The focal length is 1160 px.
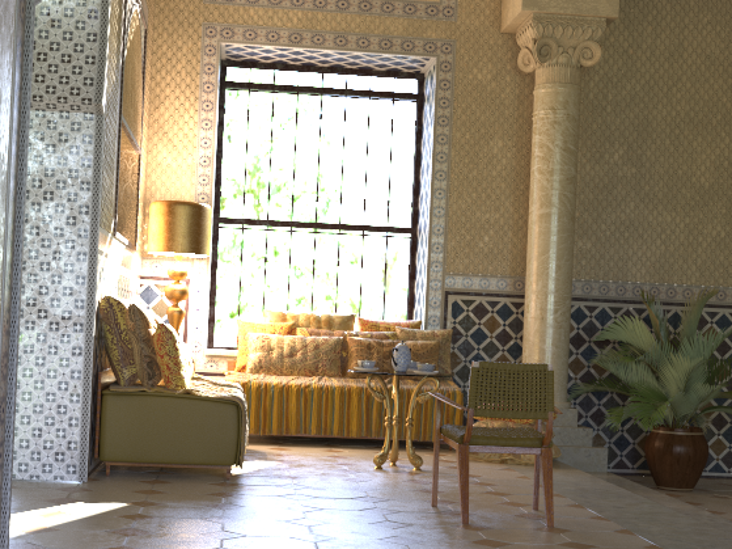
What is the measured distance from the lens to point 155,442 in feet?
33.0

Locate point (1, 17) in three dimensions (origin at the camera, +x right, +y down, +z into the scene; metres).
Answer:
(-1.78, -1.26, 5.69)

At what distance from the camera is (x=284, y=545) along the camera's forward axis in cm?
731

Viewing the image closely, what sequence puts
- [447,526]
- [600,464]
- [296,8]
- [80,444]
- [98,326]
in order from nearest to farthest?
[447,526] < [80,444] < [98,326] < [600,464] < [296,8]

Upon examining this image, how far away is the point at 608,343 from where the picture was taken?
15333 mm

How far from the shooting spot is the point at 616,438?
1529cm

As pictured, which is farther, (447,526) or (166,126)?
(166,126)

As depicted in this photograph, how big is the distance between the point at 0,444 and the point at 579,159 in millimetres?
10744

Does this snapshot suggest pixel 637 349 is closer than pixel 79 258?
No

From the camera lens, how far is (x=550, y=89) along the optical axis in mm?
14459

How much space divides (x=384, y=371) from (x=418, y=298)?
4012mm

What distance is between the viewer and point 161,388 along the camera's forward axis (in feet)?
33.5

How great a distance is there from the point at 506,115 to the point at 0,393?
10.4 metres

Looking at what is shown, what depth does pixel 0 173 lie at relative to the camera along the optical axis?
229 inches

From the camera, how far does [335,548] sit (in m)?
7.31

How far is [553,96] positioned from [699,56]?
2528 mm

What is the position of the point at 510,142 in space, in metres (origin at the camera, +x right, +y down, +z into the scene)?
(1.88, -1.72, 15.30)

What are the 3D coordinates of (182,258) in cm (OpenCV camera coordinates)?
(-234, -20, 1474)

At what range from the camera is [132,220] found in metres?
13.5

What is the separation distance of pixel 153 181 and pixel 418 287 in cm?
379

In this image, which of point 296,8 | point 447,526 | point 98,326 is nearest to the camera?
point 447,526

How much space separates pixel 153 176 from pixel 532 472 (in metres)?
6.17

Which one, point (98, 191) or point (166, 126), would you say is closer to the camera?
point (98, 191)
